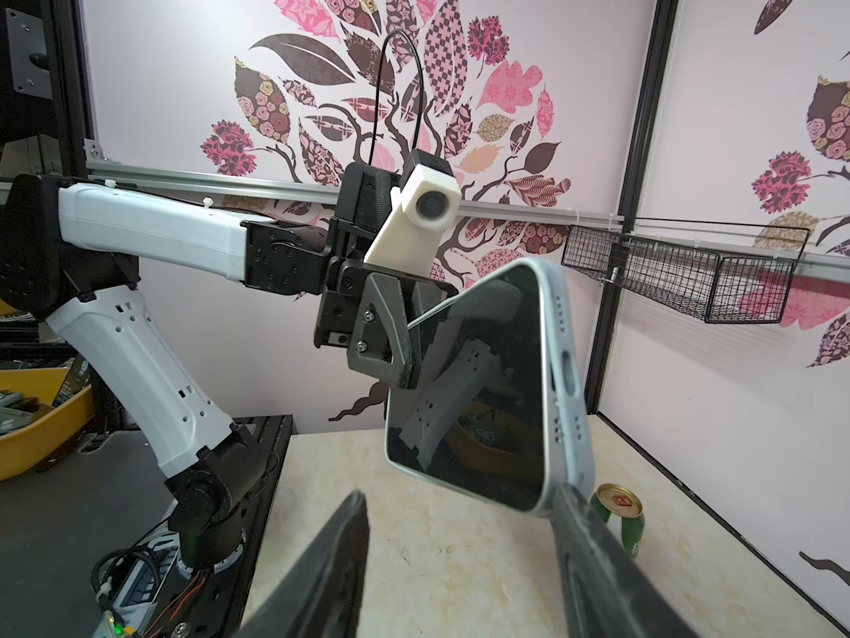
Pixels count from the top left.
**How much does the wrist need to advance for the fingertips to be even with the phone @ 490,442?**
The axial distance from the jaws to the phone @ 490,442 is 26 millimeters.

**Sideways, where's the phone @ 490,442 compared to the fingertips?**
The left/right gap between the gripper fingers and the phone @ 490,442 measures 9 millimeters right.

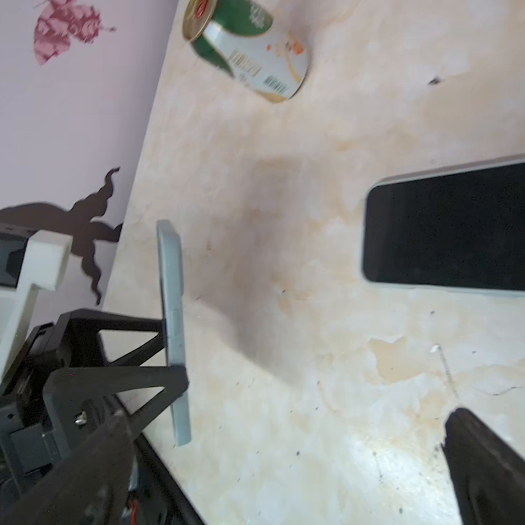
**How much does the wrist need to advance for the fingertips to be even with the can?**
The axial distance from the jaws to the can is 274 millimeters.

**Sideways, where's the phone @ 517,226 compared to the fingertips?**
The left/right gap between the gripper fingers and the phone @ 517,226 measures 129 millimeters right.

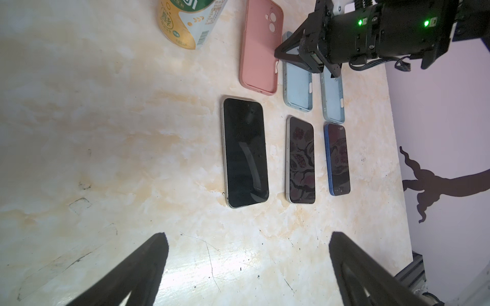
**How much does the wrist need to advance for the fingertips to be even with the dark blue phone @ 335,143?**
The axial distance from the jaws to the dark blue phone is 284 millimeters.

**Sideways, where's the dark blue phone compared to the fingertips?**
The left/right gap between the gripper fingers and the dark blue phone measures 200 millimeters right.

